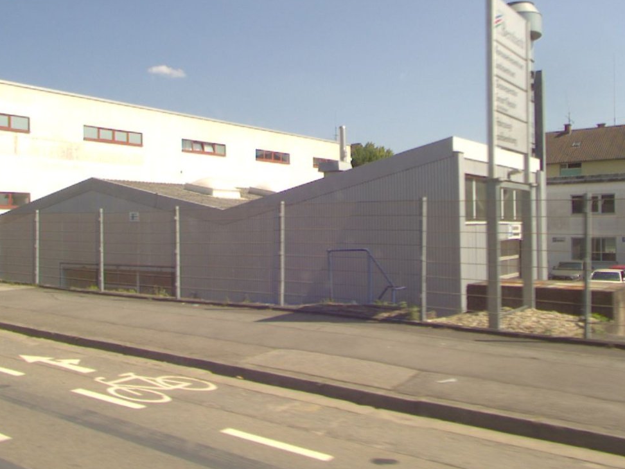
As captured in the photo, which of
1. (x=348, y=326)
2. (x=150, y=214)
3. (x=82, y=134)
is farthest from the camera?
(x=82, y=134)

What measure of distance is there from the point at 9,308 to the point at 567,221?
36.3 meters

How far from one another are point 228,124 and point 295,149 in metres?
8.25

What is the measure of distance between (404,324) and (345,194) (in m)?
6.94

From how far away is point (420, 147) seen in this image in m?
14.1

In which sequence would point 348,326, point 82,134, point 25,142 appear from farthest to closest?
point 82,134 > point 25,142 > point 348,326

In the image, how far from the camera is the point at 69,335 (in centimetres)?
865

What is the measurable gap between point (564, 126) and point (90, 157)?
53138 millimetres

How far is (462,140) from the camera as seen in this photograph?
14.1 meters

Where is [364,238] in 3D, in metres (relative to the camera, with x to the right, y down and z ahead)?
(1.23, 0.10, 15.13)

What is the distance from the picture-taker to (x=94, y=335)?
8.61m

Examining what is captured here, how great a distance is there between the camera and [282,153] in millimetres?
51775

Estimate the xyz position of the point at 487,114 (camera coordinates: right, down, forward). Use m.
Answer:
(2.34, -1.55, 8.55)

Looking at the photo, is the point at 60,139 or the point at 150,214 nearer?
the point at 150,214

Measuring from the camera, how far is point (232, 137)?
4672 centimetres

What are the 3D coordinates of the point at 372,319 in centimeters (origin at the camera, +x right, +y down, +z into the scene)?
(85, 117, 914)

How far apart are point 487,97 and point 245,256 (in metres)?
9.85

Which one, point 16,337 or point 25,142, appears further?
point 25,142

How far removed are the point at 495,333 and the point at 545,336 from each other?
89 cm

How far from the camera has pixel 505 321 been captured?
9.17 meters

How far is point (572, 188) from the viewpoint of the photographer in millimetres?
40178

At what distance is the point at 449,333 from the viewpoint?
833 cm

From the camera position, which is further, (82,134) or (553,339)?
(82,134)
